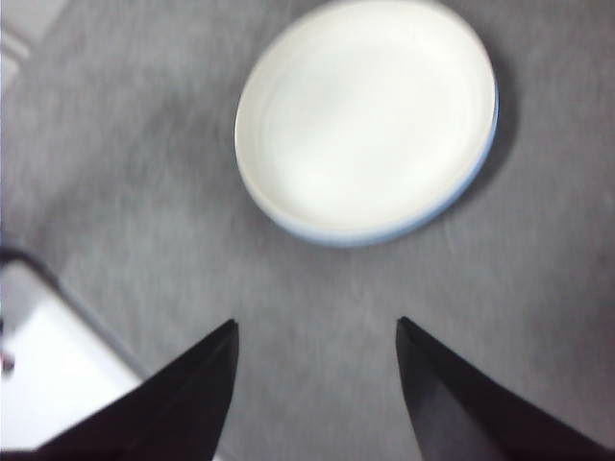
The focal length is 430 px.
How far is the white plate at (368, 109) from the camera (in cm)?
34.2
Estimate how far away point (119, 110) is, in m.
0.50
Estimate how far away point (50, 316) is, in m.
0.44
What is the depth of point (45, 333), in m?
0.43
